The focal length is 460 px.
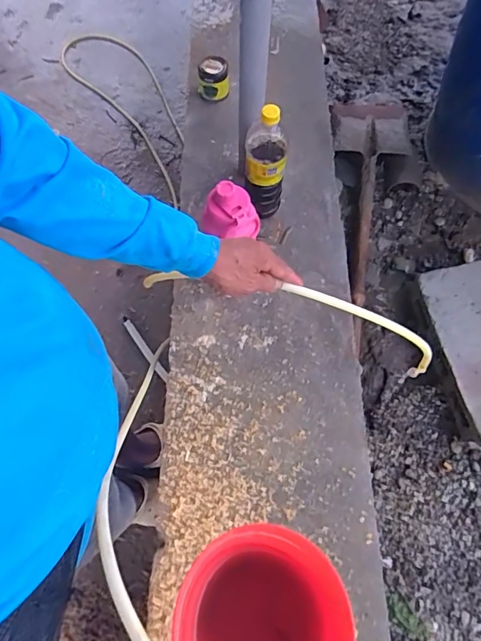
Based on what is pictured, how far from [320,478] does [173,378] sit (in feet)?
0.995

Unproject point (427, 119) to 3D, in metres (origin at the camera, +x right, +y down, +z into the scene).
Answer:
(0.569, -0.628, 1.387)

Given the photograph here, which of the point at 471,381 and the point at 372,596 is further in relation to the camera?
the point at 471,381

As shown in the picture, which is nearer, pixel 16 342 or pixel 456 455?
pixel 16 342

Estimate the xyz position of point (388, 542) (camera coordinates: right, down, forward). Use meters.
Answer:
(0.317, 0.472, 1.056)

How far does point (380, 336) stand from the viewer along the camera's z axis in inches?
46.48

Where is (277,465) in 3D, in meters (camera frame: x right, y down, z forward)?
(0.058, 0.237, 0.794)

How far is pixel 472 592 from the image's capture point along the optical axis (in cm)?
101.0

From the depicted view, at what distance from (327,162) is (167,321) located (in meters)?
0.632

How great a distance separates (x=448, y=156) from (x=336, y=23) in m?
0.769

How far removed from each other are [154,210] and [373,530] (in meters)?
0.612

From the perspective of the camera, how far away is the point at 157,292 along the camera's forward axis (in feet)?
4.525

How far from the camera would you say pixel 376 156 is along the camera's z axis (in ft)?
4.237

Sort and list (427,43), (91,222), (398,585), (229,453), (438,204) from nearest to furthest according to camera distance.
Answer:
(91,222) → (229,453) → (398,585) → (438,204) → (427,43)

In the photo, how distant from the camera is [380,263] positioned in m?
1.243

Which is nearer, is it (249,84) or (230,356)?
(249,84)

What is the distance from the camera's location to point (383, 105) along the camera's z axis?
147.4 cm

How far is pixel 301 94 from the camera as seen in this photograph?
1.118 meters

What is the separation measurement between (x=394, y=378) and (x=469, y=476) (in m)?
0.257

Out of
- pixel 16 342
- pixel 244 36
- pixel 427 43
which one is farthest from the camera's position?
pixel 427 43

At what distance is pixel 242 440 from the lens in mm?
808

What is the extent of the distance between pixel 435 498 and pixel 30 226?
1.026 metres

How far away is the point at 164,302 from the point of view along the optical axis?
1368mm
